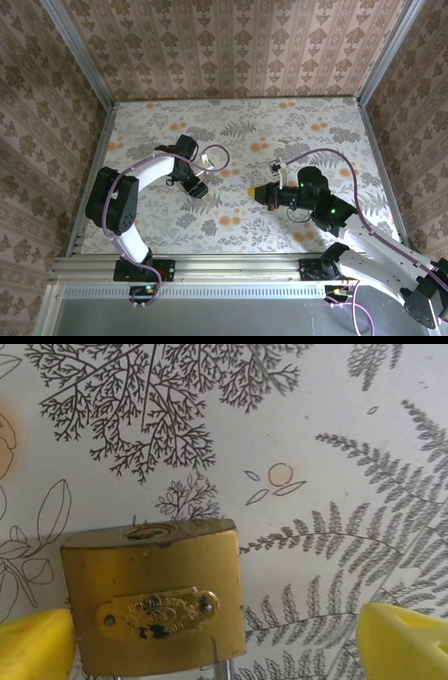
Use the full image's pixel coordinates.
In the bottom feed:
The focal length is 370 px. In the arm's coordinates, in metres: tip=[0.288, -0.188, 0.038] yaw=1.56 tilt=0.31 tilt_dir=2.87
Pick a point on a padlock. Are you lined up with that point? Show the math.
Padlock: at (154, 594)
Spot straight below the gripper: (214, 613)
Error right in the picture ≈ -0.016 m
Error up in the picture ≈ 0.007 m
Picture right, in the arm's axes = (cos(yaw), sin(yaw)) = (cos(1.56), sin(1.56)) = (0.011, 1.000)
Picture up, in the arm's axes = (-sin(yaw), cos(yaw)) = (-1.000, 0.011)
Move = error right × picture right + error up × picture up = -0.016 × (0.011, 1.000) + 0.007 × (-1.000, 0.011) = (-0.007, -0.016) m
Goal = tip + move = (0.288, -0.188) + (-0.007, -0.016) = (0.281, -0.204) m
Length of the move = √((-0.007)² + (-0.016)²) = 0.017 m
Lined up (within 0.02 m)? 0.017 < 0.02, so yes
